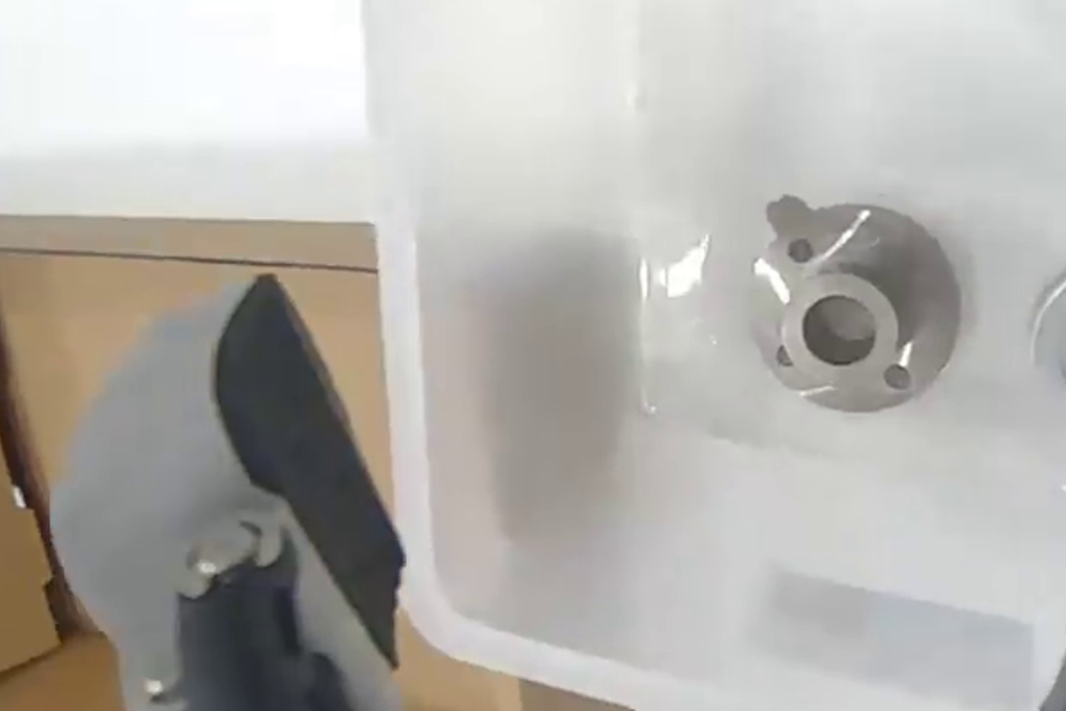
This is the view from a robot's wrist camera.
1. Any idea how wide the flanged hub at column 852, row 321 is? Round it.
about 2 inches
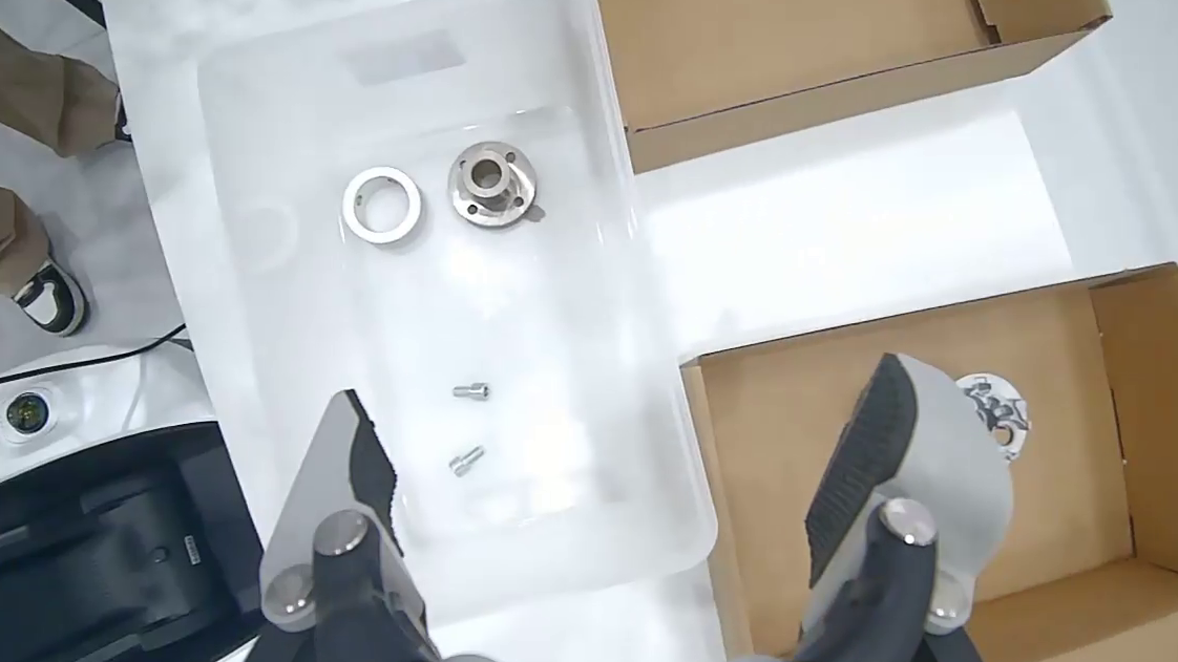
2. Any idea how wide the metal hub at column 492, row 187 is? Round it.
about 2 inches
